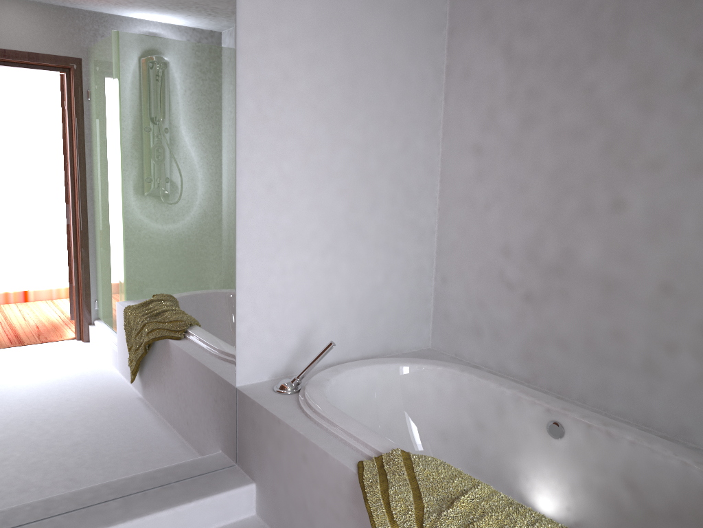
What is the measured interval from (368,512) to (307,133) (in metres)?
1.45

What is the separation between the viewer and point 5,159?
5.97 feet

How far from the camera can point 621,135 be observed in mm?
2135

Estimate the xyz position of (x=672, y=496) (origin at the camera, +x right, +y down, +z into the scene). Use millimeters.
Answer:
(982, 709, 1864)

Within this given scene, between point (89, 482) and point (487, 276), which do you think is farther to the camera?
point (487, 276)

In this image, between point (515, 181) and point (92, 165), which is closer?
point (92, 165)

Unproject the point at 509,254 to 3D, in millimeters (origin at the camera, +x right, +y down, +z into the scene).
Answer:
(667, -39, 2577)

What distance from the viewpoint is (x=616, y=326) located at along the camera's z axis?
2.20 metres

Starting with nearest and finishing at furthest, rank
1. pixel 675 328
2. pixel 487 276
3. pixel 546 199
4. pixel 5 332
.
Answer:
pixel 5 332, pixel 675 328, pixel 546 199, pixel 487 276

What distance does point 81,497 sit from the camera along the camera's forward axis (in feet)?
6.87

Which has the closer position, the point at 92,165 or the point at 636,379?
the point at 92,165

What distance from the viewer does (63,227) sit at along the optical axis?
1.94 metres

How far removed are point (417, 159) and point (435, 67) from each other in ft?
1.38

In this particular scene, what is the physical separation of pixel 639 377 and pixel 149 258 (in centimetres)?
176

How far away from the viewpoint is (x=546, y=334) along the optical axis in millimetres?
2450

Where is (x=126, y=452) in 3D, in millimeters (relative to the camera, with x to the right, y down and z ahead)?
(-800, 668, 2166)

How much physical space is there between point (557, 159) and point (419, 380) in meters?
1.08

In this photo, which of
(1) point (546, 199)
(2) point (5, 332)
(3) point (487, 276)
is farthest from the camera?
(3) point (487, 276)

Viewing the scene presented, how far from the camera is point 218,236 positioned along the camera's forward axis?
225cm

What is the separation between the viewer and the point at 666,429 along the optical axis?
2.07m

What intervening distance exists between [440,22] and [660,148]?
3.91 feet

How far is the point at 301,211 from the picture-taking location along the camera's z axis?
2.47 meters

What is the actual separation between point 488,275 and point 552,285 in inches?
13.0
